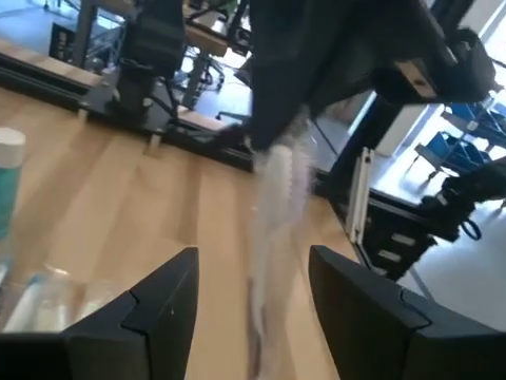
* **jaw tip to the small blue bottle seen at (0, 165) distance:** 212 millimeters
